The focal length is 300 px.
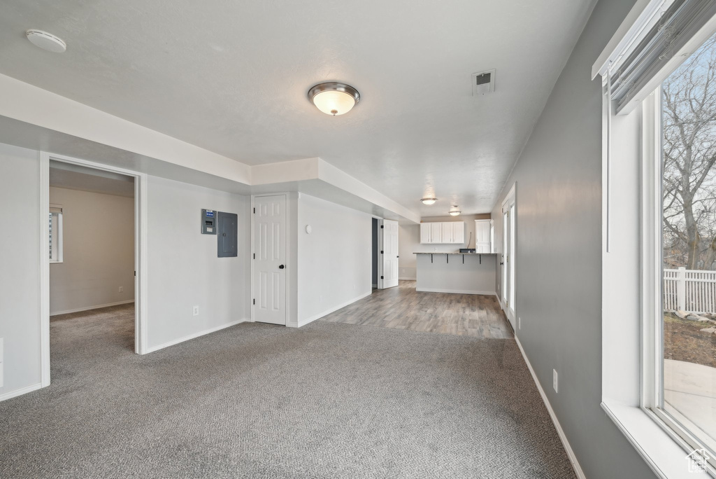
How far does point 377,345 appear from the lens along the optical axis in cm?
375

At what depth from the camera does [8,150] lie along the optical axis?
2.46m

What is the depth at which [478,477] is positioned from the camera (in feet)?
5.17

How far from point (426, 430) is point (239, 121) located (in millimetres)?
2861

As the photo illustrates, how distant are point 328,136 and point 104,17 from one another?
183 centimetres

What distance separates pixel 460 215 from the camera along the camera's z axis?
31.7ft

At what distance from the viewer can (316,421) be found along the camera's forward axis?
2.10m

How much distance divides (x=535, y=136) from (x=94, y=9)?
3109mm

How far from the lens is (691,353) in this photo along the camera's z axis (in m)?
0.96

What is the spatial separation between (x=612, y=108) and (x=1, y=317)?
4.34m

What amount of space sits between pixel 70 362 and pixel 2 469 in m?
1.87

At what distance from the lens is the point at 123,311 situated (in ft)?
18.4

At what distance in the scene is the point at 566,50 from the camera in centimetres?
168

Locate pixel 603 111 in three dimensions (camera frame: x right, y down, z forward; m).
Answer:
(1.05, -0.55, 1.27)

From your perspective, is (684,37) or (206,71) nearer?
(684,37)

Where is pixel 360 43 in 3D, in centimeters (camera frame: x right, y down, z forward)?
(1, -108, 164)

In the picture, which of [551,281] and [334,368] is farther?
[334,368]

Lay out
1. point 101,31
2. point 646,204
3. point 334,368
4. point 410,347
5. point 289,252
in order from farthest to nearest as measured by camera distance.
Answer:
point 289,252
point 410,347
point 334,368
point 101,31
point 646,204

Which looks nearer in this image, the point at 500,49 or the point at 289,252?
the point at 500,49

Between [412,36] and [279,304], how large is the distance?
406cm

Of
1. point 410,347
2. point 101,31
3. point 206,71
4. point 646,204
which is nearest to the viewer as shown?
point 646,204

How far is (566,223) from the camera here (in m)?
1.75

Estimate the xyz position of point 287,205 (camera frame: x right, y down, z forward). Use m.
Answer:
(-1.10, -0.53, 4.61)
